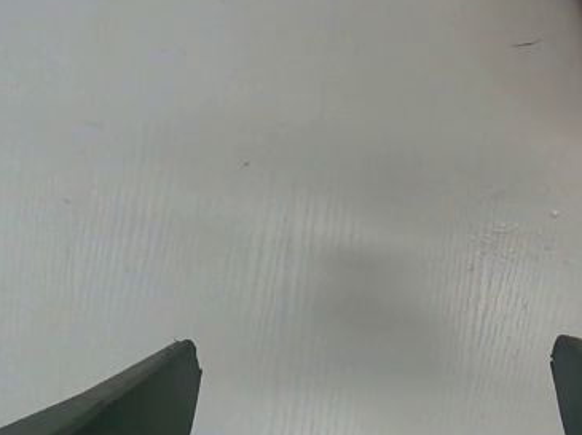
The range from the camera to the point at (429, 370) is 32 cm.
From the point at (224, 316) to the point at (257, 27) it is 15 cm.
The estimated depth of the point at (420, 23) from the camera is 33 cm.
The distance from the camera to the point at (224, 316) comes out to 34 cm.
